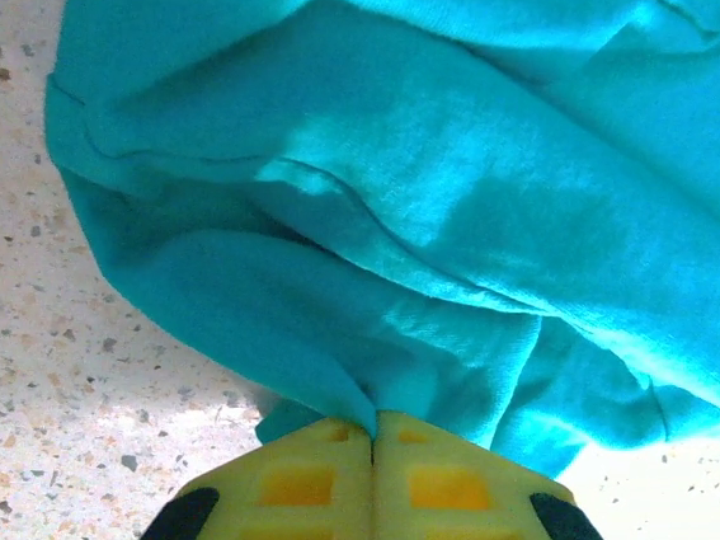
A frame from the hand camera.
Operator: Is the teal-green t-shirt located at (441, 182) nearer than 5cm to the camera or not? Yes or no? If something is missing from the image, reply "None".
Robot: No.
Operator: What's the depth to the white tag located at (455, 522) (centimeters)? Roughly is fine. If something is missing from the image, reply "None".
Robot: None
Operator: distance from camera to the point at (488, 460) (centimeters)? Roughly is fine.
Robot: Roughly 7cm from the viewpoint.
